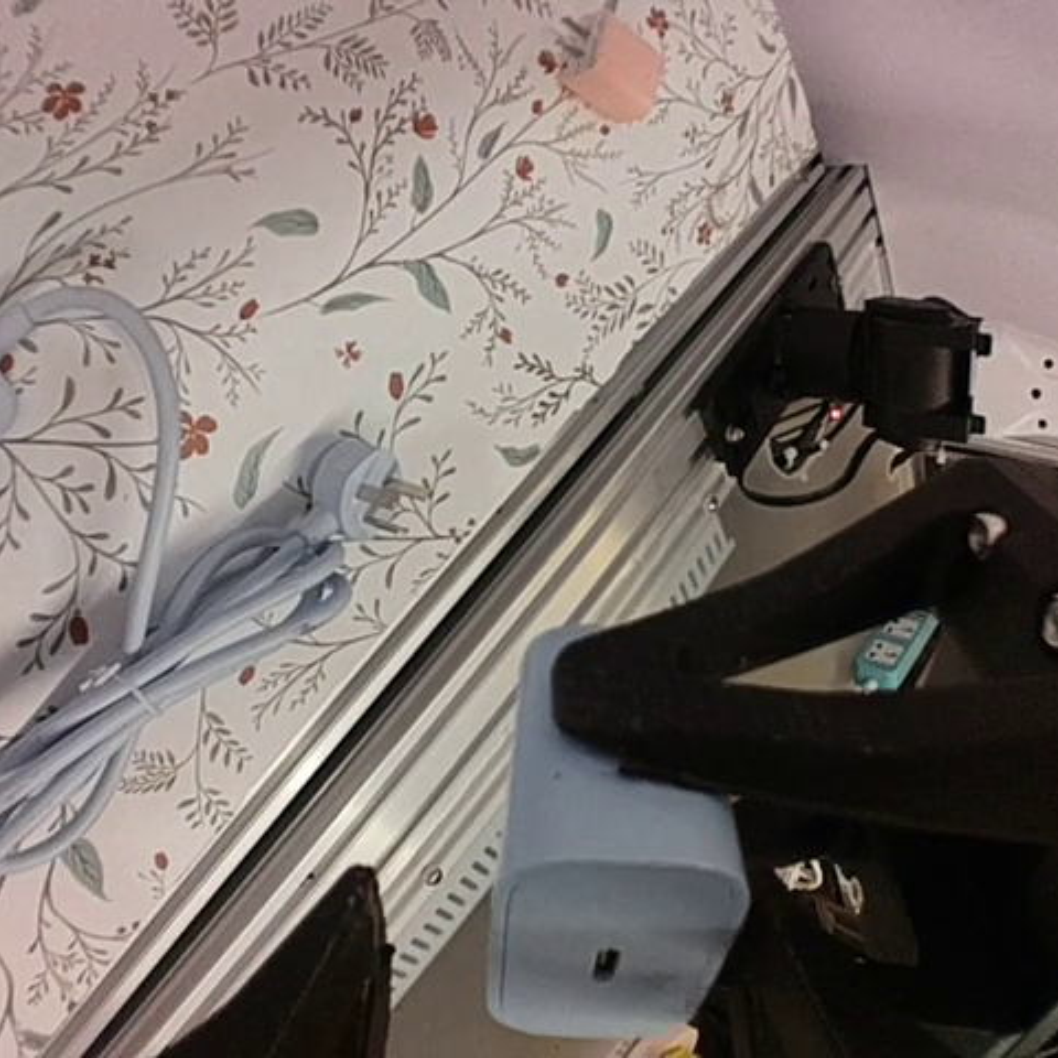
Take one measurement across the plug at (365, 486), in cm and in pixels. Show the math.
True span ~ 4.1 cm
Opposite edges: (309, 486), (417, 486)
Span in the image = 417 - 309 = 108 px
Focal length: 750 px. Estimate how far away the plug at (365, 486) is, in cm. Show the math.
Depth = focal length * true span / span in the image = 750 * 4.1 / 108 = 28.5 cm
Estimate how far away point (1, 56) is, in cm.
15.7
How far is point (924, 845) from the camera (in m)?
0.112
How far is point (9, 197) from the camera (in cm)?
17.4
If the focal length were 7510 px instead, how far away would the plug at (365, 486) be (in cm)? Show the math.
Depth = focal length * true span / span in the image = 7510 * 4.1 / 108 = 285.1 cm
